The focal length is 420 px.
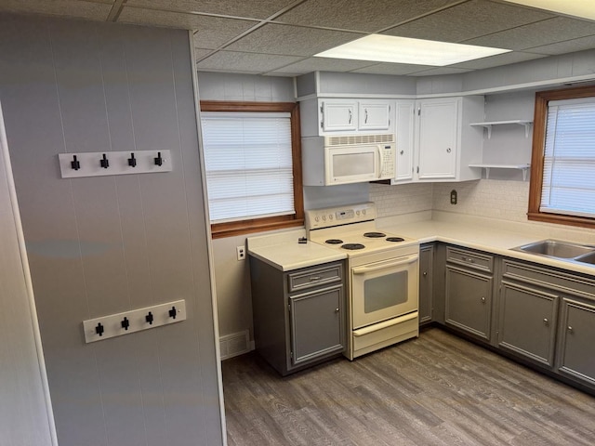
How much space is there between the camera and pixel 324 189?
380 cm

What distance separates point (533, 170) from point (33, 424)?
156 inches

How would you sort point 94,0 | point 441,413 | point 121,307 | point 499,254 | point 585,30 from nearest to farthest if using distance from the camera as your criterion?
1. point 94,0
2. point 121,307
3. point 585,30
4. point 441,413
5. point 499,254

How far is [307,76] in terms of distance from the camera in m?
3.35

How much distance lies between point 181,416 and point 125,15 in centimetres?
188

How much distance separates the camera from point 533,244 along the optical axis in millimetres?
3363

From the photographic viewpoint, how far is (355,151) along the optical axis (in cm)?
346

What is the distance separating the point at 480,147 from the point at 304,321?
2.36 metres

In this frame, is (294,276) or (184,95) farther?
(294,276)

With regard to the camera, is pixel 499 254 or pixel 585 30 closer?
pixel 585 30

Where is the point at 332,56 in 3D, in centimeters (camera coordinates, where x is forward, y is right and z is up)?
(281, 23, 112)

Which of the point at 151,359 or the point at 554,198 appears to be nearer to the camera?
the point at 151,359

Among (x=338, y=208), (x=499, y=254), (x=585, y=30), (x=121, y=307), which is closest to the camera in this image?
(x=121, y=307)

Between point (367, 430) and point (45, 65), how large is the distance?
2577 mm

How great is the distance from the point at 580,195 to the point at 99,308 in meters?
3.55

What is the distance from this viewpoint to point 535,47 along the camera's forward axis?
2705 mm

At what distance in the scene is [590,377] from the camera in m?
2.78

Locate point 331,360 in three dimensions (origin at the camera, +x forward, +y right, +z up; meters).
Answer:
(3.43, 0.28, -1.13)

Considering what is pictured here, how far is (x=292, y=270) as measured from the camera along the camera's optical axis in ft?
9.96

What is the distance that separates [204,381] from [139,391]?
0.31 m

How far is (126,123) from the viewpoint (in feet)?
6.05

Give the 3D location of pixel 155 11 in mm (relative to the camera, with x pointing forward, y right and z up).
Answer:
(1652, -559, 834)

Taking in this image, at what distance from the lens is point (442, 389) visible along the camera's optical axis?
9.78 ft
